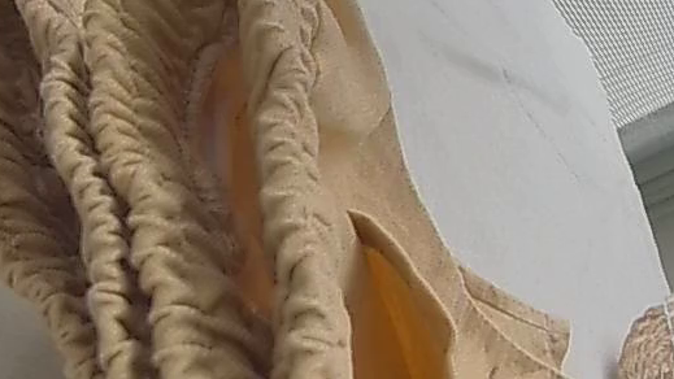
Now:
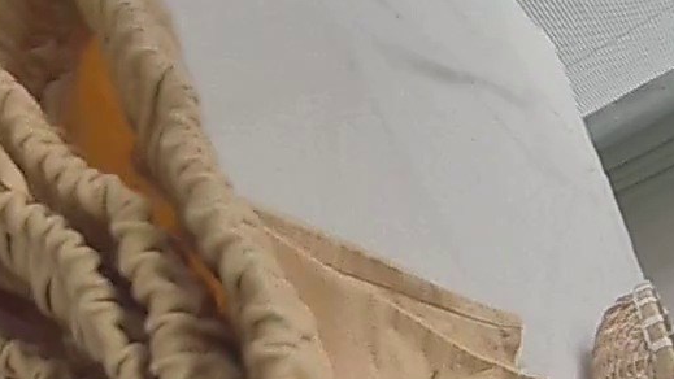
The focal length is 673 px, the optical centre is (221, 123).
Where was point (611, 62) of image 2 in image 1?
[643, 76]
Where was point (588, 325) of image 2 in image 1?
[617, 335]
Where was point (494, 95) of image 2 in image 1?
[529, 97]
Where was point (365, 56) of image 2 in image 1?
[406, 46]
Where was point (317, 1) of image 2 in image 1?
out of view
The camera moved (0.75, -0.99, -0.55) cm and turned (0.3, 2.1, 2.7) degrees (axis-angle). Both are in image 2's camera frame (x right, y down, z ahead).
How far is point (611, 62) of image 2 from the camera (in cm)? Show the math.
Same point in image 1: (643, 76)
Lens distortion: too large to triangulate
Depth ≈ 169.0 cm
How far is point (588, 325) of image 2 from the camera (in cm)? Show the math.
Same point in image 1: (617, 335)
Lens distortion: too large to triangulate
Depth ≈ 62.6 cm
